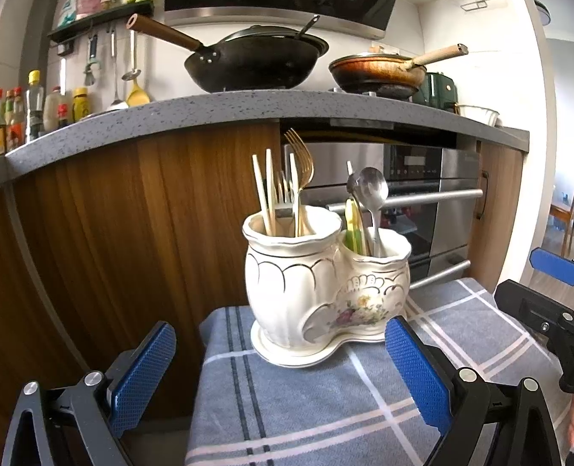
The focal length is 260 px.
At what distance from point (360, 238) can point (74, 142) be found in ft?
1.28

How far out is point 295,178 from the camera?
0.834 ft

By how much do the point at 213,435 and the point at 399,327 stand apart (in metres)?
0.19

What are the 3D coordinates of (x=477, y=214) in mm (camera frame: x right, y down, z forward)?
(586, -67, 650)

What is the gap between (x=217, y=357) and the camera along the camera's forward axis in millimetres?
265

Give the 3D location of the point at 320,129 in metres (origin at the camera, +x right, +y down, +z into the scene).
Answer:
(0.071, -0.217, 0.518)

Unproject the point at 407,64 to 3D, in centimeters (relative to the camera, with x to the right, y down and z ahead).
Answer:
(33.4, -47.3, 56.3)

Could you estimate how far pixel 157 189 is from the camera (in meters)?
0.34

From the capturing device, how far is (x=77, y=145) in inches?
10.04

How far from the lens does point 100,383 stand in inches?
2.28

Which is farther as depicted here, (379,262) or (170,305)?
(170,305)

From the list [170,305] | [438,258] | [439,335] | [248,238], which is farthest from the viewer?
[438,258]

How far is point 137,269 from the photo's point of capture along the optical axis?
14.55 inches

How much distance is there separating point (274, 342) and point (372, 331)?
0.346 ft

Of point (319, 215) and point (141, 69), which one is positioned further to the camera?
point (141, 69)

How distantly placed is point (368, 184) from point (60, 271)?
489 mm

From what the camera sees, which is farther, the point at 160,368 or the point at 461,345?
the point at 461,345

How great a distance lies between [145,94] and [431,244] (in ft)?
3.22

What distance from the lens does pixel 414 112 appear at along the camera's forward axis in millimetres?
420

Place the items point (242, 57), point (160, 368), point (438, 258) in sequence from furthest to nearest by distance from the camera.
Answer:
point (438, 258) > point (242, 57) > point (160, 368)

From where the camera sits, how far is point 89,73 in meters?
0.56

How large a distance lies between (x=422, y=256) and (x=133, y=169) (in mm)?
649

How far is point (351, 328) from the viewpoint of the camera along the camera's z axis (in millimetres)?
258
